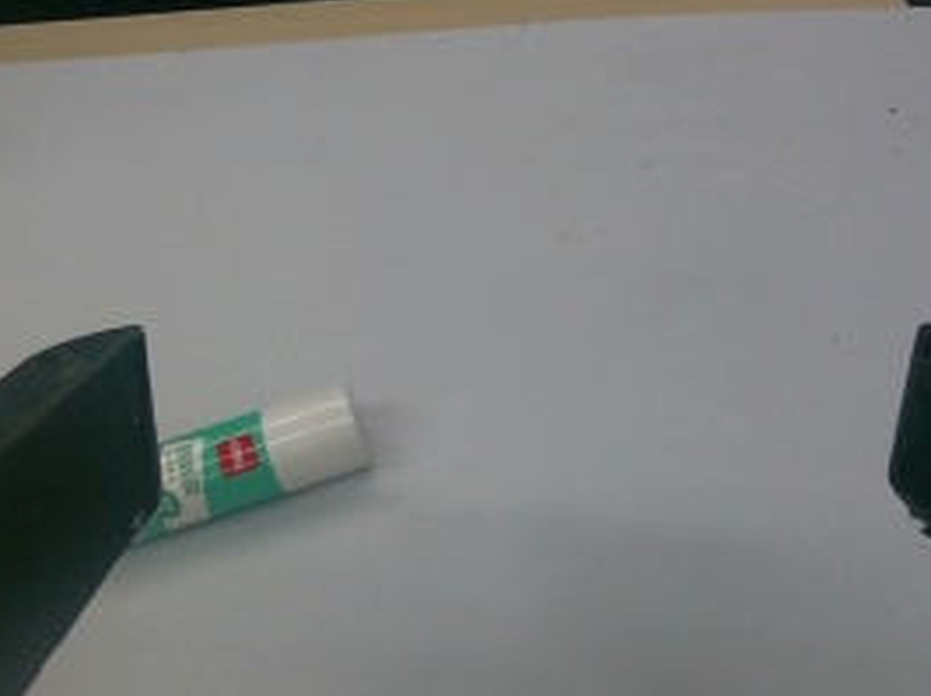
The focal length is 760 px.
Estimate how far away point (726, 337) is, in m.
0.23
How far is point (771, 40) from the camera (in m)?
0.35
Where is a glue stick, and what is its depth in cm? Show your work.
Pixel: (288, 445)
Endpoints: (226, 420), (255, 506)
Apparent size = √((255 - 226)² + (506 - 420)²) = 91 px
Real size ≈ 2.5 cm
Depth = focal length · real size / apparent size = 760 · 2.5 / 91 = 20.9 cm
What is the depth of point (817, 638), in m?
0.17
